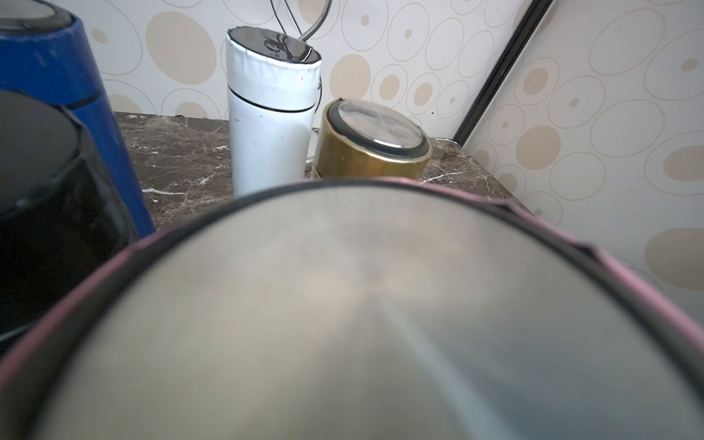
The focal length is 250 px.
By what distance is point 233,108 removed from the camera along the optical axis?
17.3cm

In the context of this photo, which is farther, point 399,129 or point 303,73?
point 303,73

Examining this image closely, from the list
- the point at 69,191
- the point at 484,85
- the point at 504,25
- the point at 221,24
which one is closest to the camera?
the point at 69,191

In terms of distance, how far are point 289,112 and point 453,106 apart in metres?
0.716

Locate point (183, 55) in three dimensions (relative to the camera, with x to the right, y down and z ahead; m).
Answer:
(-0.297, -0.275, 0.440)

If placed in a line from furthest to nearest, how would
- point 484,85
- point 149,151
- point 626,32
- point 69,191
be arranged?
point 484,85 → point 626,32 → point 149,151 → point 69,191

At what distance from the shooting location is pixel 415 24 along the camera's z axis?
1.790 feet

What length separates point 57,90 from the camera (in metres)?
0.111

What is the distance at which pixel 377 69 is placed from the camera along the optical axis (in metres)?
0.586

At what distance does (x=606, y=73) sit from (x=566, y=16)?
0.539 feet

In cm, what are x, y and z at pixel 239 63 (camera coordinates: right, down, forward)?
(-6.7, -9.0, 15.1)

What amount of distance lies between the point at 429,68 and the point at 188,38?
20.82 inches

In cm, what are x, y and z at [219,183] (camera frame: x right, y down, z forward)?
(-20.0, -5.2, 38.0)

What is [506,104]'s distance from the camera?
2.308 ft

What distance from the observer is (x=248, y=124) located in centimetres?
17.3

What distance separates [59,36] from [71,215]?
10.0cm

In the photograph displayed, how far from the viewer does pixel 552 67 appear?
598 mm

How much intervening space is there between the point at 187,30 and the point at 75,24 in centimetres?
40.1

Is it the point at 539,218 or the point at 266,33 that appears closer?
the point at 266,33

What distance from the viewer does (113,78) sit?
16.73 inches

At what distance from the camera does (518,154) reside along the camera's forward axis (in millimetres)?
684

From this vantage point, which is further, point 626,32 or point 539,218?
point 539,218

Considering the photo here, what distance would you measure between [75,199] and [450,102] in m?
0.825
